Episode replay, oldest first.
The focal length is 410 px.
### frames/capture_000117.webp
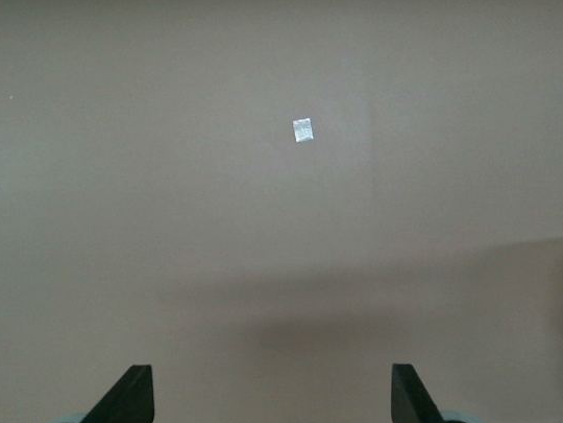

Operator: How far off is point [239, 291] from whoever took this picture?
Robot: 574 millimetres.
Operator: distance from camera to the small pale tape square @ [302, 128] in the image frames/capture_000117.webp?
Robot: 550 millimetres.
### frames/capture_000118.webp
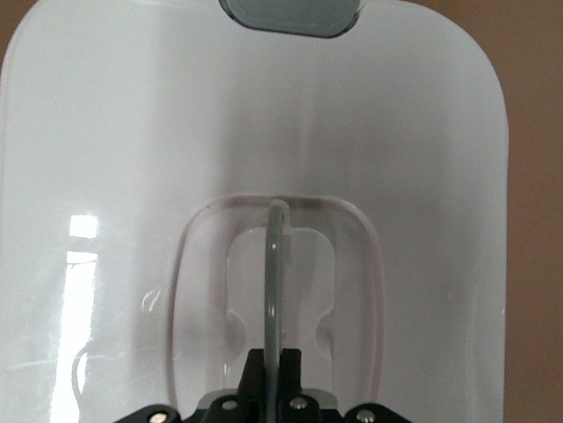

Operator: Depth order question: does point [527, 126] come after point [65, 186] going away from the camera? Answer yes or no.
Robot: Yes.
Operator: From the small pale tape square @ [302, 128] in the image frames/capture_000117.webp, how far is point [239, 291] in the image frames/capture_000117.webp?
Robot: 244 millimetres.
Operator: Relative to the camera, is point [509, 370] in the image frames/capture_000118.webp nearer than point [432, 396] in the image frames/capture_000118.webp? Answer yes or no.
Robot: No.
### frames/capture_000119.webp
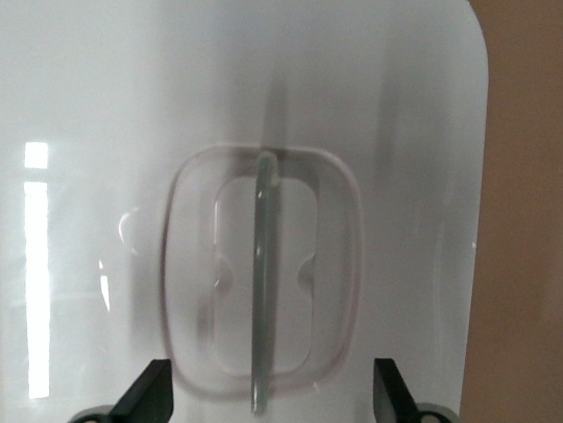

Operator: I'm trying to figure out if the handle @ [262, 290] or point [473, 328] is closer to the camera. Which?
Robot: The handle @ [262, 290].
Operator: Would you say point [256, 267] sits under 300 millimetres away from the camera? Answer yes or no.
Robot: Yes.
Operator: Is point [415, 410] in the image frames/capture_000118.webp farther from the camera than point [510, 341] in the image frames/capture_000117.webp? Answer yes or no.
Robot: No.
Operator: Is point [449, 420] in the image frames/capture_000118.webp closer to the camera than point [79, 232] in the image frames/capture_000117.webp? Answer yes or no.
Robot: Yes.
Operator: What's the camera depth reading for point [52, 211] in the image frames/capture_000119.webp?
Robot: 203 millimetres.
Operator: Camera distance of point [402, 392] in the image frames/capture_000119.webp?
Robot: 123 millimetres.
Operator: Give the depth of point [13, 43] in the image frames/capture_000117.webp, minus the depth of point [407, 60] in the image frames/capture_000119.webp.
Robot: 340 millimetres.
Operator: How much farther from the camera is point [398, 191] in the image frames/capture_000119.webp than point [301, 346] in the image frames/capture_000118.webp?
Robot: 36 millimetres.
